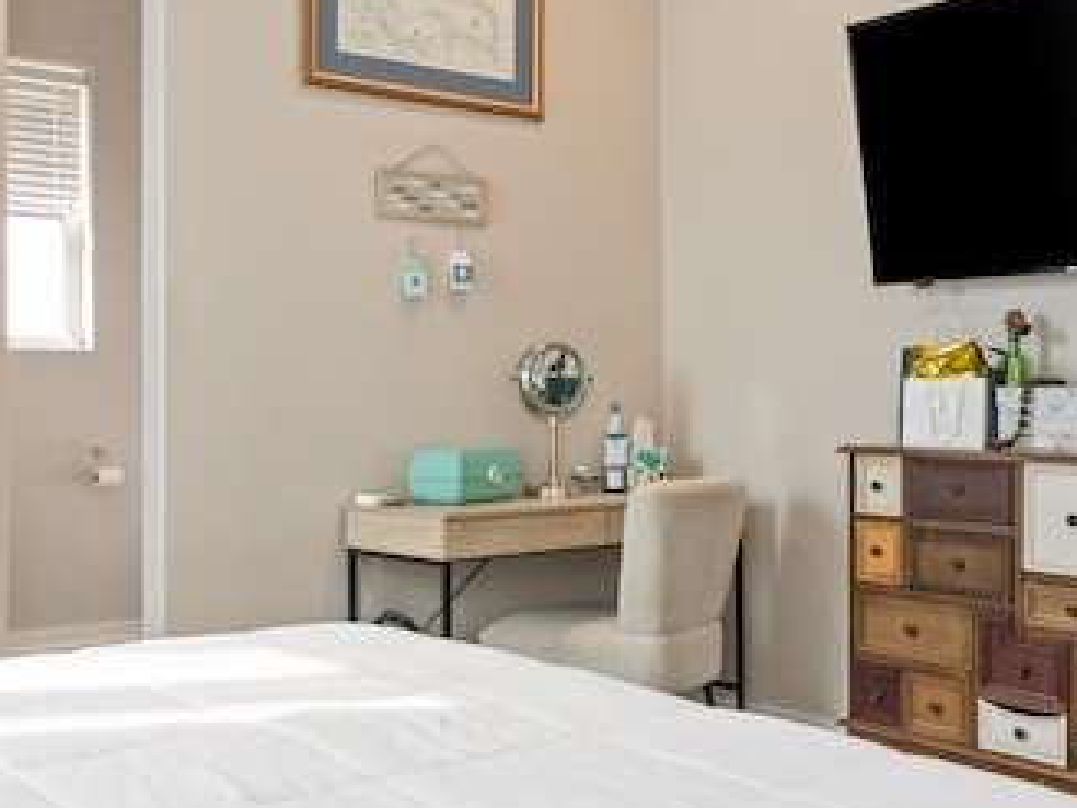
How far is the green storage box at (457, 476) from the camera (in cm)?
394.7
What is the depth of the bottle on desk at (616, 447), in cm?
434.8
